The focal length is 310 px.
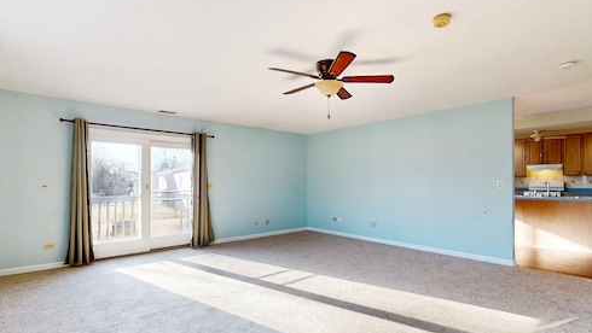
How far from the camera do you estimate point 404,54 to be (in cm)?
304

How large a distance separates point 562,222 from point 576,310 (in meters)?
3.30

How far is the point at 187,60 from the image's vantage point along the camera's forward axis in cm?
330

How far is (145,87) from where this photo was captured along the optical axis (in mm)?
4196

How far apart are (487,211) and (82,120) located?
6.33m

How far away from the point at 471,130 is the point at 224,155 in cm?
458

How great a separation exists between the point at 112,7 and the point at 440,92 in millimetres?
3817

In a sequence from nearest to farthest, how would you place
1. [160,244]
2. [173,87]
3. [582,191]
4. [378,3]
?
1. [378,3]
2. [173,87]
3. [160,244]
4. [582,191]

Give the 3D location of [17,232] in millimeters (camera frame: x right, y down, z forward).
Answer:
(-3812, 915, 4410)

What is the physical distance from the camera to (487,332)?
243cm

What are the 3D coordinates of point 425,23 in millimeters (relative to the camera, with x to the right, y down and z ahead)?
(1021, -1113, 2465)

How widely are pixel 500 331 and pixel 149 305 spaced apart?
3.23m

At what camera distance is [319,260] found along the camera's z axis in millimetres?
4844

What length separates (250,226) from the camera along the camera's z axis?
6834 millimetres

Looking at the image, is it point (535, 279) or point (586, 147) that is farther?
point (586, 147)

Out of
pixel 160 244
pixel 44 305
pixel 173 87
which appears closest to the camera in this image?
pixel 44 305

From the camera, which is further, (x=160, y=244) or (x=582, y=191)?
(x=582, y=191)

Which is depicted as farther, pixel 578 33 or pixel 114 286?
pixel 114 286

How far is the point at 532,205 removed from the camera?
563 centimetres

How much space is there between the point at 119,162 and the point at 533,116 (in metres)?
7.47

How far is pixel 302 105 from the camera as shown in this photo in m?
4.99

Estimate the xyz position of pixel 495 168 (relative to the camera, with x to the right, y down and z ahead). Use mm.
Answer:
(3055, 34, 4650)

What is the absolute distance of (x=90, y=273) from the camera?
14.1 feet
